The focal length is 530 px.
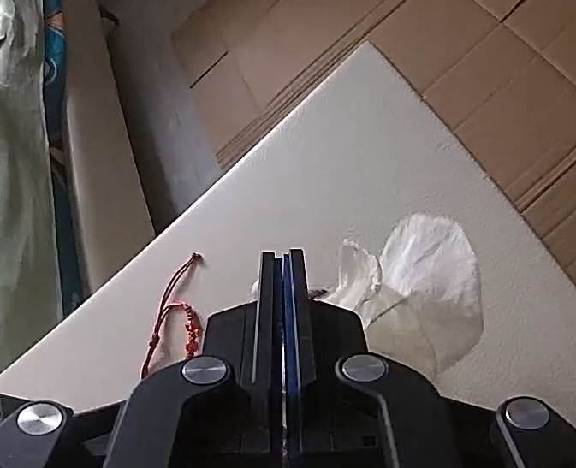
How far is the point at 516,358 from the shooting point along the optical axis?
0.624 feet

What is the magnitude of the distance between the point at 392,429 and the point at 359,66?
0.243 meters

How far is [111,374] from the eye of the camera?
1.093ft

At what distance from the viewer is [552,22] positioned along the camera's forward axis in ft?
2.191

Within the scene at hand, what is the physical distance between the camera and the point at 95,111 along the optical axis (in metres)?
1.001

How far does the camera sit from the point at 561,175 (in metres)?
0.617

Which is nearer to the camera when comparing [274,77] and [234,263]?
[234,263]

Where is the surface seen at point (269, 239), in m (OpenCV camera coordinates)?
(-0.010, 0.003, 0.286)

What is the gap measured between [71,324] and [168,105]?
900 millimetres

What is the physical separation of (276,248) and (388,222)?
2.60 inches

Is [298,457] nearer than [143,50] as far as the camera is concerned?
Yes

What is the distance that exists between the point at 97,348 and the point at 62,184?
520 millimetres

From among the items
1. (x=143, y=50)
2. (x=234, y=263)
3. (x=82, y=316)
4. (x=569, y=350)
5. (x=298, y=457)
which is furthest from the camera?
(x=143, y=50)

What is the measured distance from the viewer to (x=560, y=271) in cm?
18.7

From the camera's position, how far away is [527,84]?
675 mm

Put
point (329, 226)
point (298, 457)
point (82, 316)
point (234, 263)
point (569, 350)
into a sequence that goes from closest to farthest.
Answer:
1. point (298, 457)
2. point (569, 350)
3. point (329, 226)
4. point (234, 263)
5. point (82, 316)

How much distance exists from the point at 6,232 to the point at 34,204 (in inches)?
3.47

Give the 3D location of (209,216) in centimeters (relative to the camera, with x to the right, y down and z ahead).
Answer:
(-4.8, -1.0, 32.2)

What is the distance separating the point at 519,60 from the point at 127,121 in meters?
0.956

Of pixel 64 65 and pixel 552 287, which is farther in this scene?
pixel 64 65

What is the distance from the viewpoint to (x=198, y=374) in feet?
0.271

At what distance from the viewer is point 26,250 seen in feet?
1.967

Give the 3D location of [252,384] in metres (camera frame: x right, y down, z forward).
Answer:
(-0.006, 0.026, 0.088)
